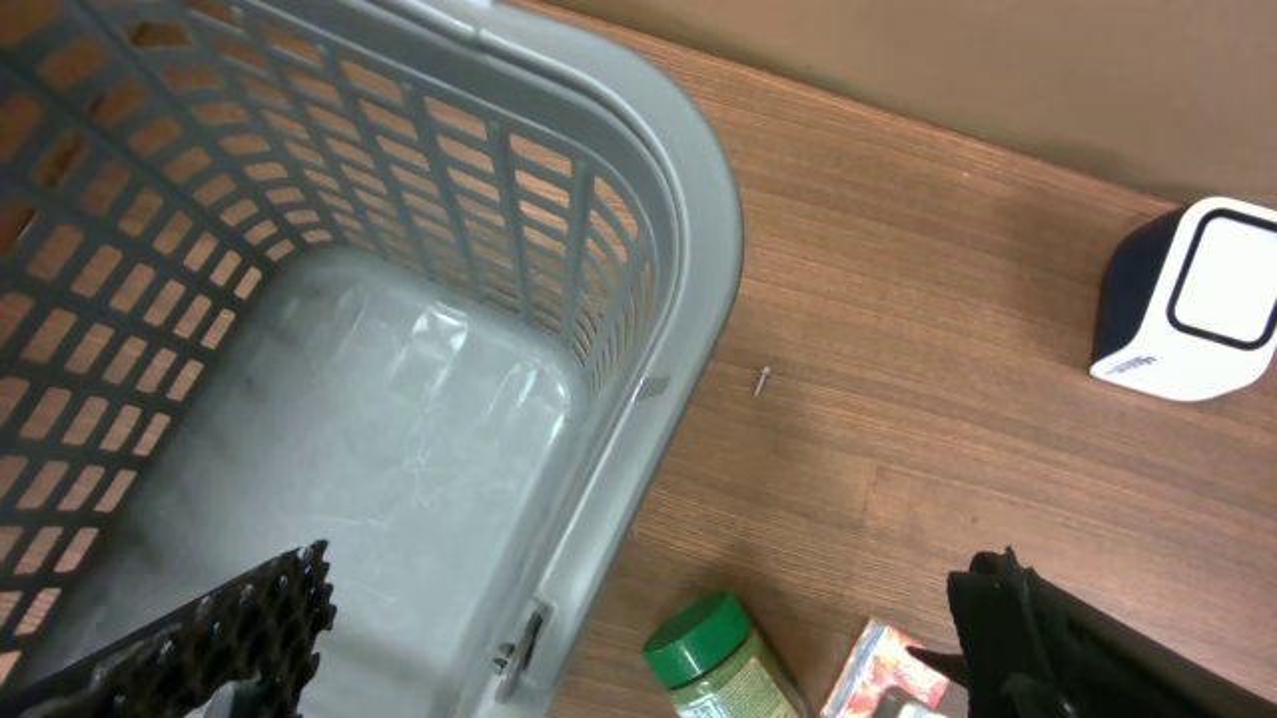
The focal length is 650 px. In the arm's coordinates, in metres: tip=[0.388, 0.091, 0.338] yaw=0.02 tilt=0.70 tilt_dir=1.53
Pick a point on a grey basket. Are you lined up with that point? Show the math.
Grey basket: pixel (242, 136)
Spot straight below the gripper: (620, 561)
Gap right in the image ~ -0.193 m
Gap up in the image ~ 0.199 m
Image right, in the arm's axes = (cos(yaw), sin(yaw)) = (cos(0.02), sin(0.02)) = (1.000, 0.020)
Image up, in the arm's axes = (-sin(yaw), cos(yaw)) = (-0.020, 1.000)
Move = gap right * image right + gap up * image up = -0.193 * (1.000, 0.020) + 0.199 * (-0.020, 1.000) = (-0.197, 0.195) m
Target = tip + move = (0.388, 0.091) + (-0.197, 0.195) = (0.191, 0.286) m
Length of the move = sqrt((-0.197)**2 + 0.195**2) = 0.277 m
Lined up (within 0.02 m)? 0.277 >= 0.02, so no
